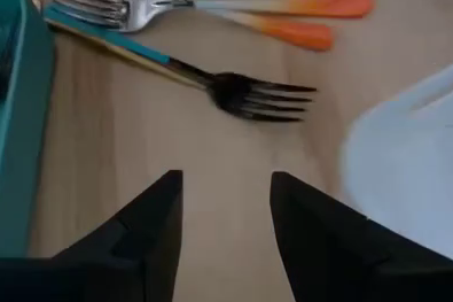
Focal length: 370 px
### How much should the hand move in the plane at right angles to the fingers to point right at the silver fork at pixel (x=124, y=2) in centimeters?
Slide 6.4 cm to the left and 4.9 cm up.

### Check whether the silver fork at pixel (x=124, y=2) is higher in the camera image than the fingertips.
Yes.

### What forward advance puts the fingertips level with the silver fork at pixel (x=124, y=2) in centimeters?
That'd be 18.0 cm.

